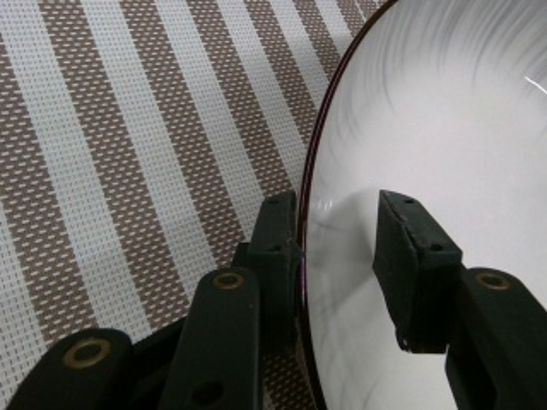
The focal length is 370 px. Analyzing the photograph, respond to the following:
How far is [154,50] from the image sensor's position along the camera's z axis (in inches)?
4.99

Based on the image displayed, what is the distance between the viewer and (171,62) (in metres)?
0.128

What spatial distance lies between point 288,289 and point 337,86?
0.166 feet

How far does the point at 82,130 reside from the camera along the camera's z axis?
0.368 feet

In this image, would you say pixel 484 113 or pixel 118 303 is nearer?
pixel 118 303

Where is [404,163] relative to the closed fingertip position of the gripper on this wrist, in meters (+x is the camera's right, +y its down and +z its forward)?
(0.022, -0.021, 0.002)

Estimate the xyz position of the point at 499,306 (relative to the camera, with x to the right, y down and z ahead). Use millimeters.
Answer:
(37, 17, 57)

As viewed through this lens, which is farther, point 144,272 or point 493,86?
point 493,86

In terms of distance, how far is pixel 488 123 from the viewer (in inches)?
5.35

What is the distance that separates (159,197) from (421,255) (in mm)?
78

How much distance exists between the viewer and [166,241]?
112 mm

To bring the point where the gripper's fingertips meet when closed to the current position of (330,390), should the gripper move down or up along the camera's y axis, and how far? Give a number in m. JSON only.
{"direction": "down", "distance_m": 0.034}

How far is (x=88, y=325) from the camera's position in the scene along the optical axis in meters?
0.099

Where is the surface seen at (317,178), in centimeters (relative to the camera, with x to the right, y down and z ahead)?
(1.1, -0.6, 8.9)

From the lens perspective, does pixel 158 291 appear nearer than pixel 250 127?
Yes

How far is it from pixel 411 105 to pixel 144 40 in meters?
0.090

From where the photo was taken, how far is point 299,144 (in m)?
0.137

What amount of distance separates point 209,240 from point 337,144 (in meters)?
0.050

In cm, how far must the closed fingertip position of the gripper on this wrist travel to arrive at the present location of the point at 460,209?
4.9

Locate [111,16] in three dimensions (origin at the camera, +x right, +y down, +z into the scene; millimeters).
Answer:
(-52, -61, 125)

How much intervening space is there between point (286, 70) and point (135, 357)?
11.6cm

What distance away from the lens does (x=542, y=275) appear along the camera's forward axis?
0.459 ft

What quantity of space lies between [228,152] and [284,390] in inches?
3.02

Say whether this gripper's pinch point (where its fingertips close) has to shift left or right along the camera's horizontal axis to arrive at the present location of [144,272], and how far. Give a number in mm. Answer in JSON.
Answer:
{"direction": "left", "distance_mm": 56}

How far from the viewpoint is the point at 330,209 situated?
9.3cm
